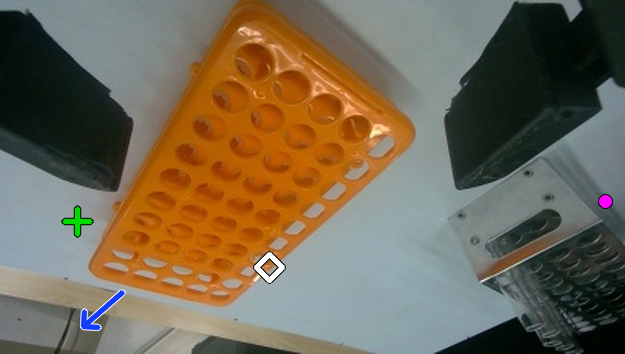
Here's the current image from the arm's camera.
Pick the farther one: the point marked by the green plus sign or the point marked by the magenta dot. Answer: point marked by the magenta dot
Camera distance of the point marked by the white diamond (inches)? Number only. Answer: 10.6
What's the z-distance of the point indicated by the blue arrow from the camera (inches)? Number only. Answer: 50.2
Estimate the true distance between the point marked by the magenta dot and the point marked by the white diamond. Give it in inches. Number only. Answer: 14.2
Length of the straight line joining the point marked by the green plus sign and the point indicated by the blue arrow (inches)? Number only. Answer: 53.1
